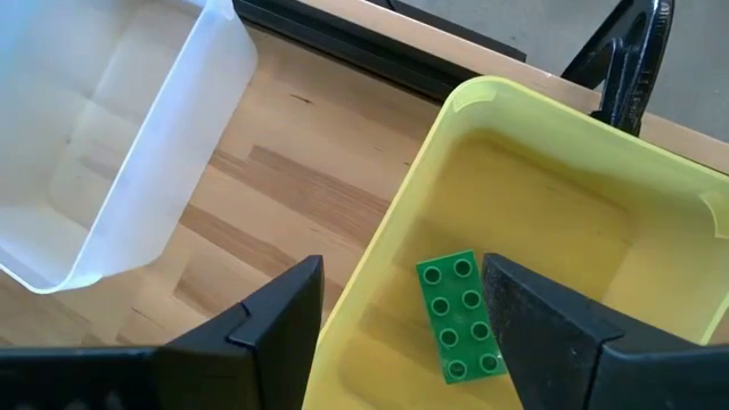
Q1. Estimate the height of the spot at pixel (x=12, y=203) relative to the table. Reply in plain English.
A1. Its height is 1.7 cm.

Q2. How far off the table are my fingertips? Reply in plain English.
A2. The drop is 11.3 cm.

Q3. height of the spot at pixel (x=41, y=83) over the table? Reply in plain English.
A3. It's 2.9 cm up.

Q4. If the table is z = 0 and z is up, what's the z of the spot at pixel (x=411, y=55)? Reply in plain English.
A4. It's 1.9 cm up.

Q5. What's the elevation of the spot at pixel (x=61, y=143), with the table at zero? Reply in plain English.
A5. Its height is 0.0 cm.

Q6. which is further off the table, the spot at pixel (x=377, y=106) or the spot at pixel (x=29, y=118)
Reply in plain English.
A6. The spot at pixel (x=29, y=118) is higher.

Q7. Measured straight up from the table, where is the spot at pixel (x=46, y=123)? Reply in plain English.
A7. It's 1.5 cm up.

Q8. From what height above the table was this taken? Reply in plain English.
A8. It's 22.4 cm up.

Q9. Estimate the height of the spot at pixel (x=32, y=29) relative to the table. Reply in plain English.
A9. Its height is 4.6 cm.

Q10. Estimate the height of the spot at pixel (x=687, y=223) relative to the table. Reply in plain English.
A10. It's 3.7 cm up.

